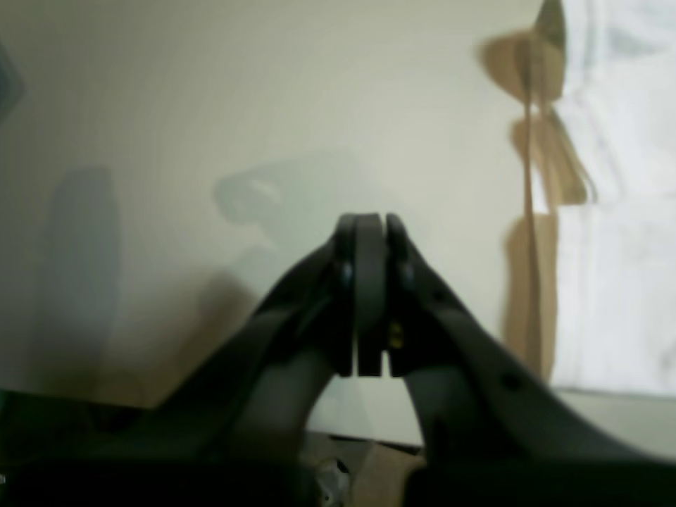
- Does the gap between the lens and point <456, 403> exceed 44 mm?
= yes
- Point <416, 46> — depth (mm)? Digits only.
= 216
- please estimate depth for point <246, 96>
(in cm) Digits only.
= 25.8
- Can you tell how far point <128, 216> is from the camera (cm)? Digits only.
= 28.3
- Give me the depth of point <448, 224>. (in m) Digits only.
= 0.200
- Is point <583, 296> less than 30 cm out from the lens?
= yes
